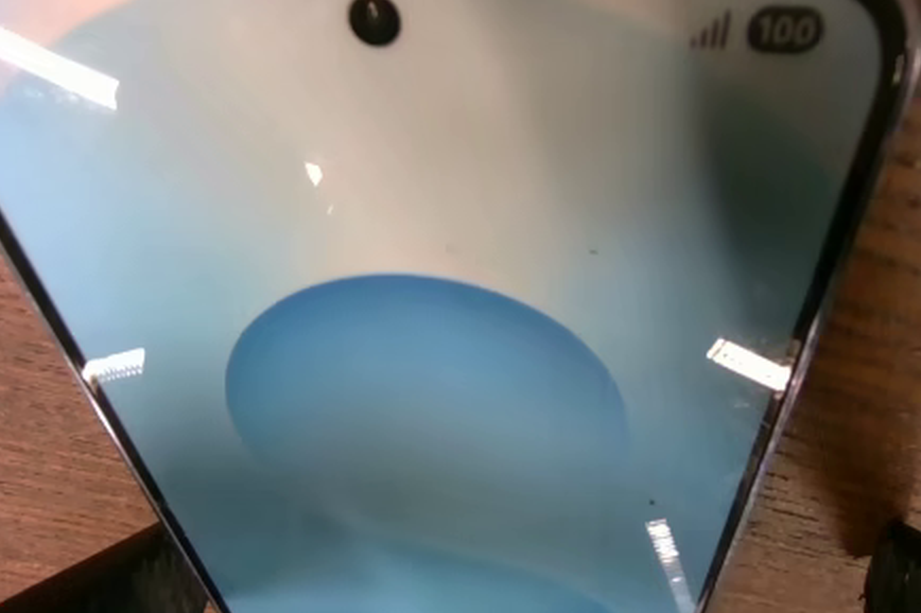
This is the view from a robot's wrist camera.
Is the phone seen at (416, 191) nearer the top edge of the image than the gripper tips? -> Yes.
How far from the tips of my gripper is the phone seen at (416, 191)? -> The gap is 5.8 centimetres.
